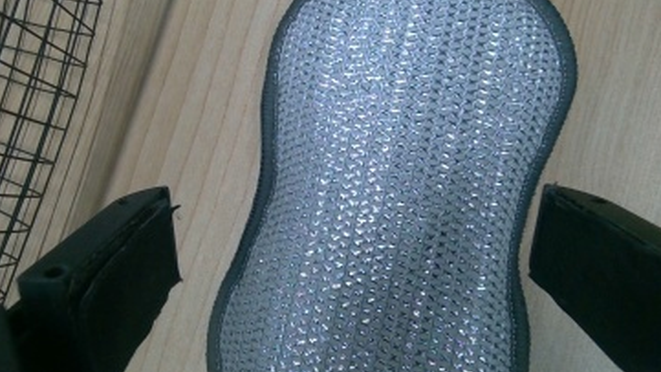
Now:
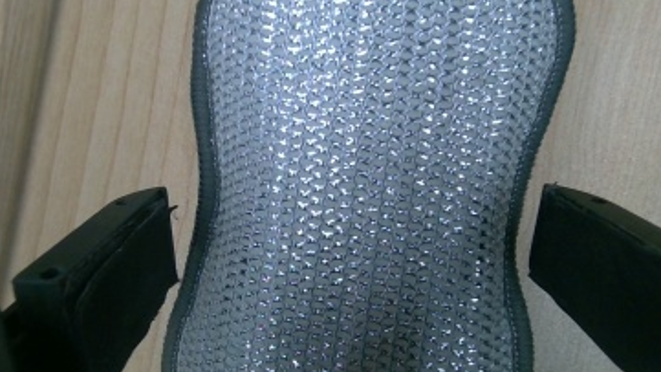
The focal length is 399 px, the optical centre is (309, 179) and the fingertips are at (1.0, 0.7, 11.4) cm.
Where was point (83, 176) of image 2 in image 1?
[163, 164]
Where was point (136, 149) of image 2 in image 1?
[208, 145]
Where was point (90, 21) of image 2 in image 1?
[186, 43]
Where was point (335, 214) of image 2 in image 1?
[369, 206]
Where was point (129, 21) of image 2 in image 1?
[216, 45]
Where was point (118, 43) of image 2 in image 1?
[205, 61]
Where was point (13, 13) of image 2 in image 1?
[128, 33]
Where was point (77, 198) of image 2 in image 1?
[156, 181]
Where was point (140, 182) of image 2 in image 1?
[208, 172]
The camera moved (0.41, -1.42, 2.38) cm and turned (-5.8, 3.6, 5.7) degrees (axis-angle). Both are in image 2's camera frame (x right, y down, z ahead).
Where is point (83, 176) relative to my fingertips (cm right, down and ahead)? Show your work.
In image 1: (163, 164)
Lens distortion: small
Without the rotation = (163, 164) rotated by (5.8, -3.6, -5.7) degrees = (130, 139)
Shift in x = 130 - 83 = 47 px
Pixels from centre = 130 - 309 = -179 px
Depth = (focal length * move right - pixels from centre * move ahead) / shift = (399 * 0.41 - (-179) * 2.38) / 47 = (163.59 - (-426.02)) / 47 = 589.61 / 47 = 12.5 cm
Right of the camera = (x - centre x) * depth / focal length = (83 - 309) * 12.5 / 399 = -7.1 cm
Down from the camera = (y - centre y) * depth / focal length = (176 - 179) * 12.5 / 399 = -0.1 cm
From the fingertips = (right, down, depth) - fingertips = (-7.1, -0.1, 12.5) - (1.0, 0.7, 11.4) = (-8.1, -0.8, 1.1) cm
If I closed now, would that point be between the fingertips? no
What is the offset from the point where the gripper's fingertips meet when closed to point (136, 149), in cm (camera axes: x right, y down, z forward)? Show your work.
In image 1: (208, 145)
Lens distortion: small
Without the rotation = (208, 145) rotated by (5.8, -3.6, -5.7) degrees = (174, 115)
Shift in x = 174 - 136 = 38 px
Pixels from centre = 174 - 309 = -135 px
Depth = (focal length * move right - pixels from centre * move ahead) / shift = (399 * 0.41 - (-135) * 2.38) / 38 = (163.59 - (-321.3)) / 38 = 484.89 / 38 = 12.8 cm
Right of the camera = (x - centre x) * depth / focal length = (136 - 309) * 12.8 / 399 = -5.5 cm
Down from the camera = (y - centre y) * depth / focal length = (149 - 179) * 12.8 / 399 = -1.0 cm
From the fingertips = (right, down, depth) - fingertips = (-5.5, -1.0, 12.8) - (1.0, 0.7, 11.4) = (-6.5, -1.7, 1.4) cm
If I closed now, would that point be between the fingertips? no
